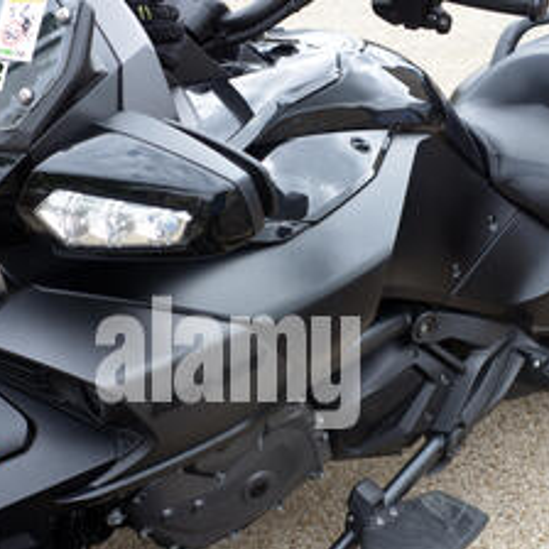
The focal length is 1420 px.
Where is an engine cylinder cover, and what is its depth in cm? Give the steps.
Position in the image: (231, 484)
Opposite edges: (145, 533), (322, 435)
Size in pixels = sqrt((322 - 145)^2 + (533 - 435)^2) = 202 px
True size: about 30.8 cm
Distance = focal length * true size / size in pixels = 1420 * 30.8 / 202 = 216.5 cm
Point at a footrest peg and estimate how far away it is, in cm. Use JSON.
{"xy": [420, 535], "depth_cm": 239.3}
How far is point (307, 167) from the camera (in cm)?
207.2
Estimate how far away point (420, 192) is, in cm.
220.5
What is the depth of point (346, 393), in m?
2.287
